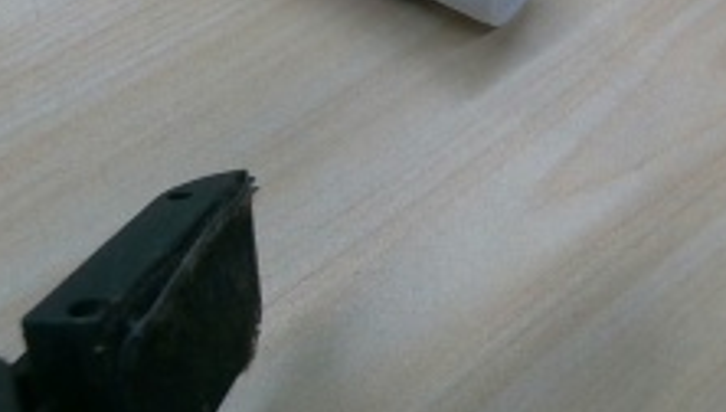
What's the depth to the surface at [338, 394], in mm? About 117 mm
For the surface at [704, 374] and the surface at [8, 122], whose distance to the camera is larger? The surface at [8, 122]
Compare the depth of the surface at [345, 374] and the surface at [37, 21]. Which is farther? The surface at [37, 21]
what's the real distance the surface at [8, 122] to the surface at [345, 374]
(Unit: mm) About 81 mm
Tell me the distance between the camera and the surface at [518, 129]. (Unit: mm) About 135 mm
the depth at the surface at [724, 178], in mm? About 127 mm
